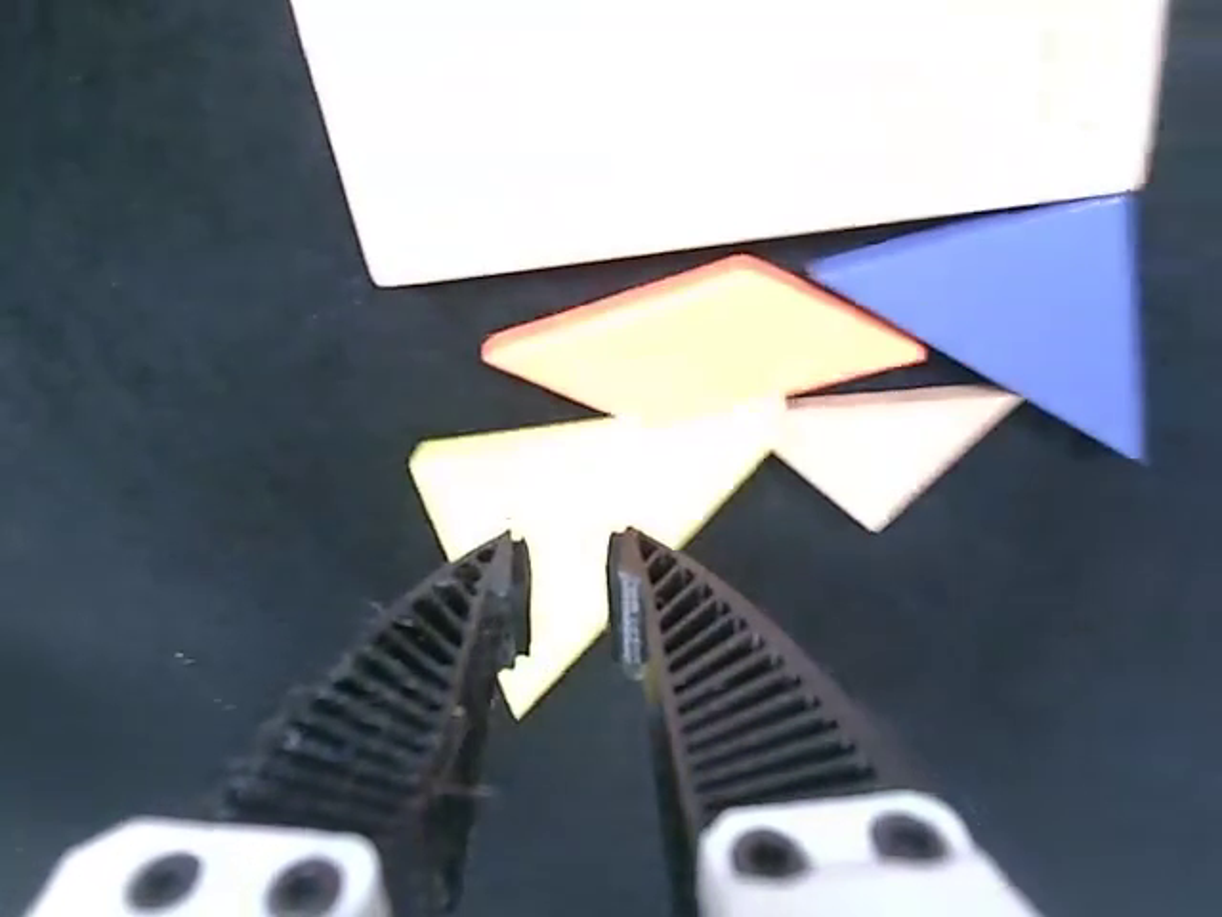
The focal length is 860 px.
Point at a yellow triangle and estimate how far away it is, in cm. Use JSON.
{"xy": [592, 490], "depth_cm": 17.4}
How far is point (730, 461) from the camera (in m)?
0.17
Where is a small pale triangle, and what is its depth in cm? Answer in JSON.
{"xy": [886, 438], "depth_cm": 16.6}
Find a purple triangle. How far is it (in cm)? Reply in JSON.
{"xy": [1030, 308], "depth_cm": 15.1}
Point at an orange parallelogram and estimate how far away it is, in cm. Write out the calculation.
Location: (705, 346)
Edges: (683, 273), (718, 410)
Apparent size = √((718 - 683)² + (410 - 273)²) = 141 px
Physical size ≈ 2.7 cm
Distance from the camera = focal length × physical size / apparent size = 860 × 2.7 / 141 = 16.5 cm
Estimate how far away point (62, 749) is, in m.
0.21
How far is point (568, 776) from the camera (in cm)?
21.6
